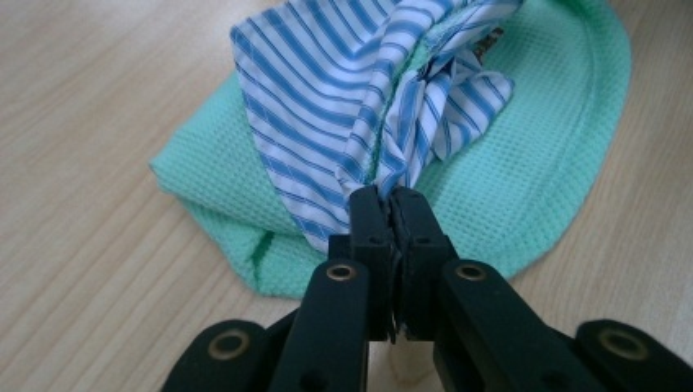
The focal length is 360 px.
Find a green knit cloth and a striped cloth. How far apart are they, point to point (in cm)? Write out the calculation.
Green knit cloth: pixel (505, 191), depth ~ 12.9 cm
Striped cloth: pixel (371, 93), depth ~ 11.3 cm
Difference in the image plane ~ 5.9 cm
Depth difference = 12.9 - 11.3 = 1.6 cm
Distance = sqrt(difference in the image plane**2 + depth difference**2) = sqrt(5.9**2 + 1.6**2) = 6.1 cm
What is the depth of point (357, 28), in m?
0.14
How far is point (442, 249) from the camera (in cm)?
7.4
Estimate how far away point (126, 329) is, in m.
0.12
